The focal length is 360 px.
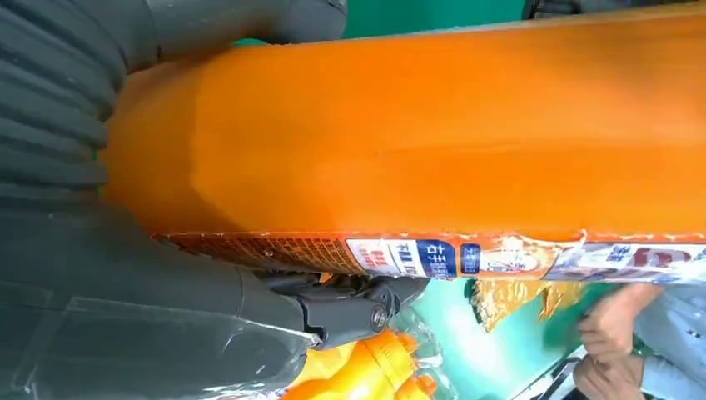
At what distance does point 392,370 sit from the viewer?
0.32 meters

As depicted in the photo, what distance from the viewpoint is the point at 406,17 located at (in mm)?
224

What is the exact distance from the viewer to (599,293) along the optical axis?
0.66 metres

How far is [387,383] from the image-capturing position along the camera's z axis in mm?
317

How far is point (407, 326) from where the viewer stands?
1.144 feet

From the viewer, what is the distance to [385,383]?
0.32m

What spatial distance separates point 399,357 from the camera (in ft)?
1.07

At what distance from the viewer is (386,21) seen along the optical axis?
0.22 m
